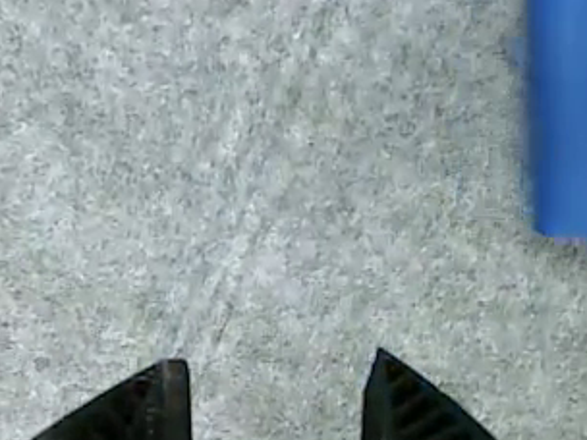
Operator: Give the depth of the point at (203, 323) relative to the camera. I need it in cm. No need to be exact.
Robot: About 24 centimetres
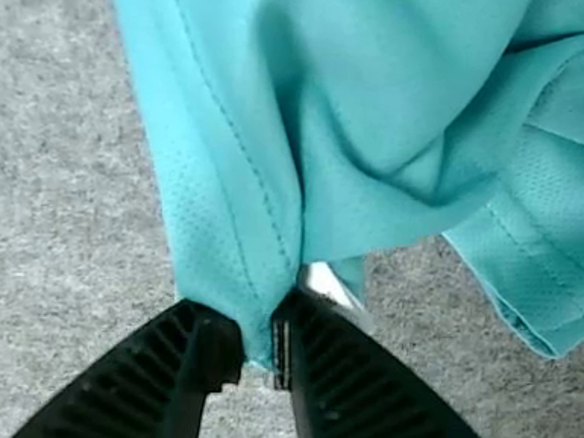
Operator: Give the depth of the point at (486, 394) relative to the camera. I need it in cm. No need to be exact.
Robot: About 19 centimetres
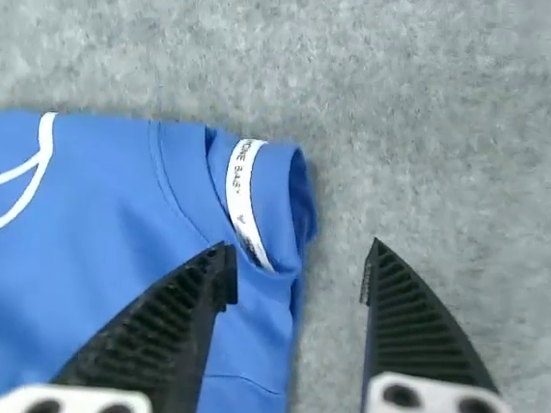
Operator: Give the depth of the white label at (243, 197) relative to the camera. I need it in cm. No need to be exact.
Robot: About 20 centimetres
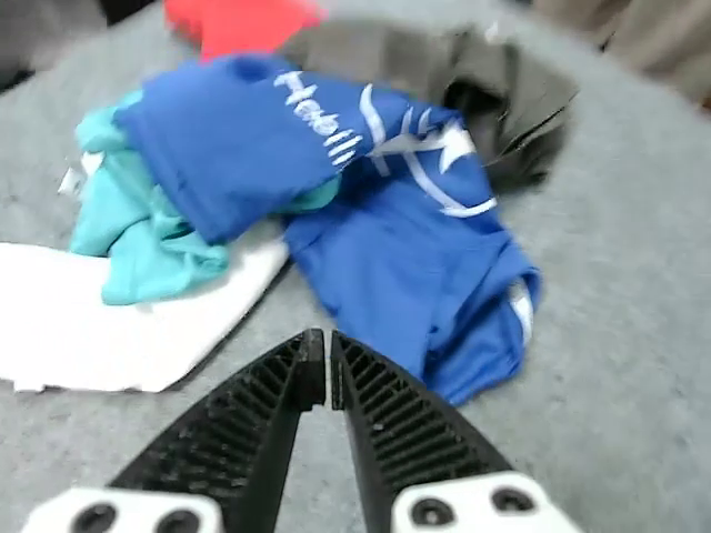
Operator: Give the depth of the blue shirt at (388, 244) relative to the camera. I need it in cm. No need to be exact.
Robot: About 31 centimetres
